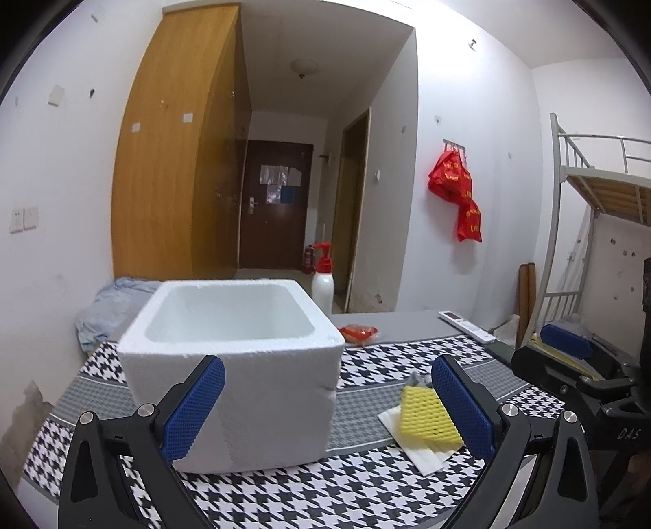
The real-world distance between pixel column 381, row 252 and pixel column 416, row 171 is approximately 25.8 in.
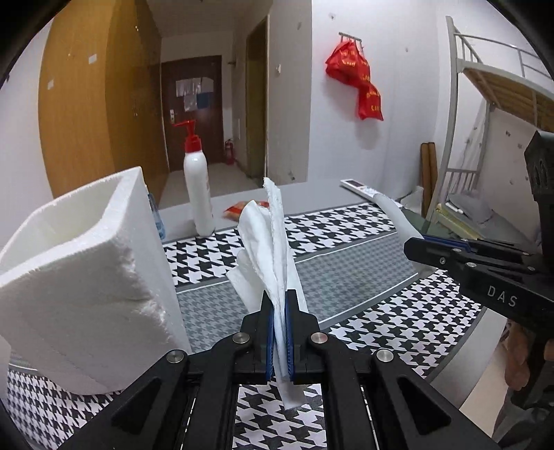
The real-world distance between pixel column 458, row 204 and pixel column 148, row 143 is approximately 116.9 in.
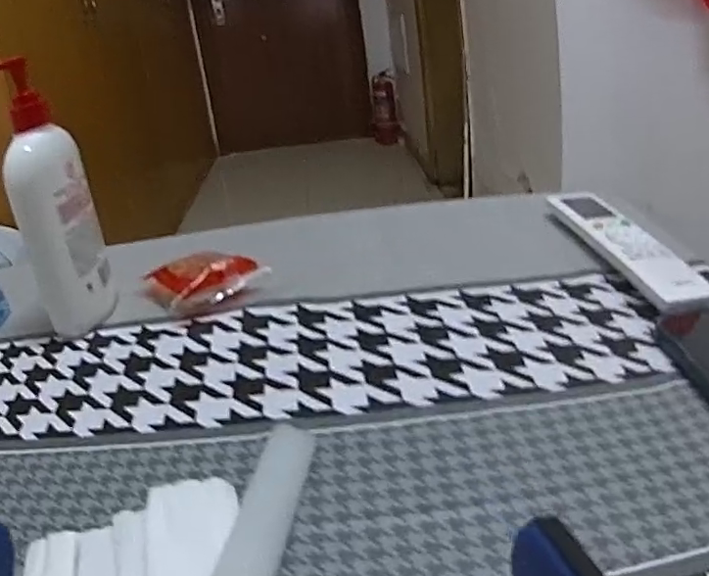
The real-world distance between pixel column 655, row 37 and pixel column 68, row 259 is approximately 52.0 in.
